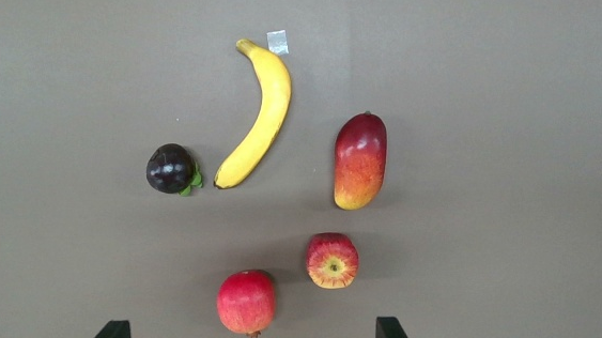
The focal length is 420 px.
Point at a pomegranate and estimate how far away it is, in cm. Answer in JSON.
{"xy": [246, 302], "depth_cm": 51.4}
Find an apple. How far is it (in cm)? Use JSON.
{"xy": [334, 259], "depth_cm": 51.1}
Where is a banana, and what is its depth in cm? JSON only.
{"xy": [260, 117], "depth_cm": 51.3}
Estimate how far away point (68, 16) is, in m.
0.53
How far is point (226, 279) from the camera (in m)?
0.55
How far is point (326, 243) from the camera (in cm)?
51.7
